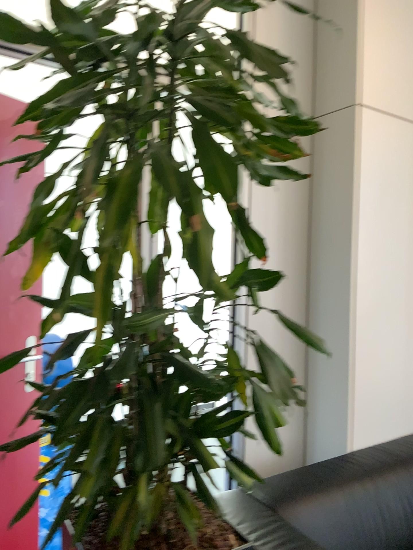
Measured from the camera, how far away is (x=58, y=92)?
3.27 feet

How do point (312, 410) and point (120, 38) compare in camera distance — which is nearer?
point (120, 38)

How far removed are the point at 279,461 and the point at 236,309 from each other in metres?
0.76

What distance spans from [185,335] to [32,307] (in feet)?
3.35

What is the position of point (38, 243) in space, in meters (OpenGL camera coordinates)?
(-0.43, 0.08, -1.16)

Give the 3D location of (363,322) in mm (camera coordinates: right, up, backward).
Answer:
(690, -216, -2027)

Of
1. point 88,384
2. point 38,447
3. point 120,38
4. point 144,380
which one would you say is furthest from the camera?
point 38,447

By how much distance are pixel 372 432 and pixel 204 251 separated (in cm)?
170

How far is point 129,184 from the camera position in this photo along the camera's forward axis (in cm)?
83

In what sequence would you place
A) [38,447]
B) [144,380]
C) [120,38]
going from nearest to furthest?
1. [120,38]
2. [144,380]
3. [38,447]

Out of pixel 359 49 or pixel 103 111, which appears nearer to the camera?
pixel 103 111

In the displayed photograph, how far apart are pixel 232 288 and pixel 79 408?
1.33ft

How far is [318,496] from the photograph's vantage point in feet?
5.28

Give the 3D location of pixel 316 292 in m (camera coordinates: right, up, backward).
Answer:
(0.51, -0.09, -2.14)

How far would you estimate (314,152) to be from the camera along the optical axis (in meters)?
2.14

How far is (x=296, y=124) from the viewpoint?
1.09 m

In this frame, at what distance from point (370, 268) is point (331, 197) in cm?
36

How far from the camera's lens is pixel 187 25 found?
1.04m

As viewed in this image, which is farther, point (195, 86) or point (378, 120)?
point (378, 120)

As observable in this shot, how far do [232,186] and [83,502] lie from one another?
2.61 ft

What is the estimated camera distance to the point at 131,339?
3.79ft

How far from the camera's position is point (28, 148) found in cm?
200

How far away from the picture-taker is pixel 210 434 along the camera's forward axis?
1066mm
